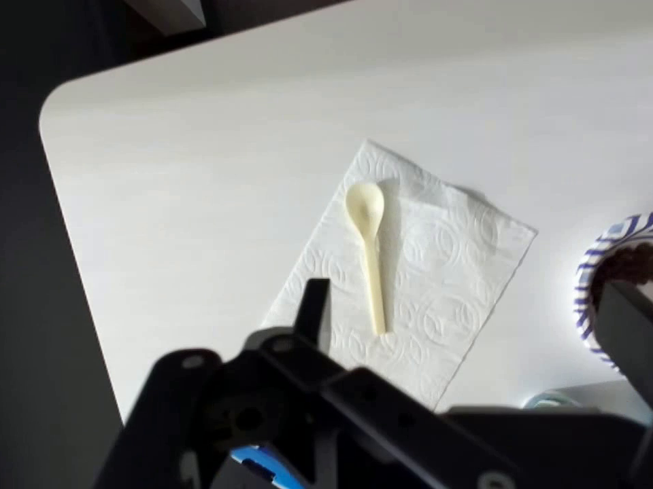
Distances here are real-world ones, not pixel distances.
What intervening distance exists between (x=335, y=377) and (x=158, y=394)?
35 mm

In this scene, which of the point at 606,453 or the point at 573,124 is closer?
the point at 606,453

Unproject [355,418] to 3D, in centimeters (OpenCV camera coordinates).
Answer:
(0.5, 3.0, 8.5)

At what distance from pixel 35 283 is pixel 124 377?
41.6 cm

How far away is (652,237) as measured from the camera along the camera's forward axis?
1.373 feet

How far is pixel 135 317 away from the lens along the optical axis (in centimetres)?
50.3

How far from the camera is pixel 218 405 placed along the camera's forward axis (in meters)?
0.11

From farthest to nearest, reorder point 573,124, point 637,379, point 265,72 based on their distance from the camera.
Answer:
point 265,72, point 573,124, point 637,379

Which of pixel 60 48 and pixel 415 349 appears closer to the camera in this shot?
pixel 415 349

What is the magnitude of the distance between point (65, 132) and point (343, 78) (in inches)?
10.70

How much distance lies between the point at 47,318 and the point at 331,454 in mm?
853

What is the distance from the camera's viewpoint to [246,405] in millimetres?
114

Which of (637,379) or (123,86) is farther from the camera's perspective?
(123,86)

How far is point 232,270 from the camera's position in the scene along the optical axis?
1.593 ft

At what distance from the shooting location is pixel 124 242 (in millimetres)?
500

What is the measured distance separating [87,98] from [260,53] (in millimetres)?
172

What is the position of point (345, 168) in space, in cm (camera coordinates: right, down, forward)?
(1.8, -7.1, 46.5)

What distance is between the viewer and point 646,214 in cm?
39.7

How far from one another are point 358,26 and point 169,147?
20.9 centimetres

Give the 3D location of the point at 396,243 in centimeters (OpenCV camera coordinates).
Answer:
(6.6, -0.1, 45.9)

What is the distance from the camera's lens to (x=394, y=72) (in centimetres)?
45.4

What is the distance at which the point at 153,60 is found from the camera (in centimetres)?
48.3

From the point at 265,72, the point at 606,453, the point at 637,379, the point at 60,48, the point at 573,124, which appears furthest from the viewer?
the point at 60,48
